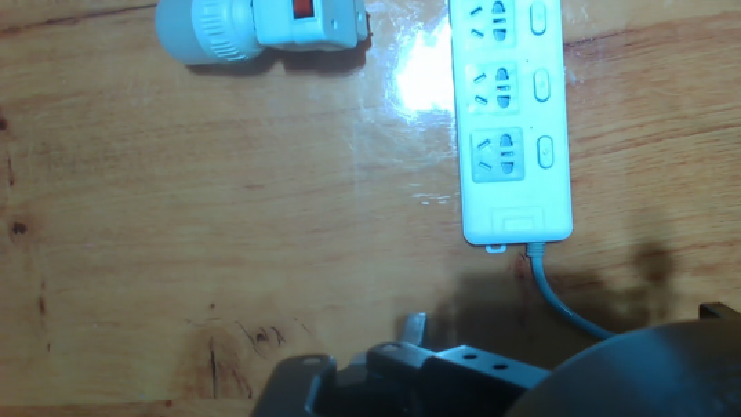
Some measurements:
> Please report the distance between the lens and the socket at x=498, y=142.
39.3 cm
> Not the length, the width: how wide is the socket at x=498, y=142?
3.2 cm
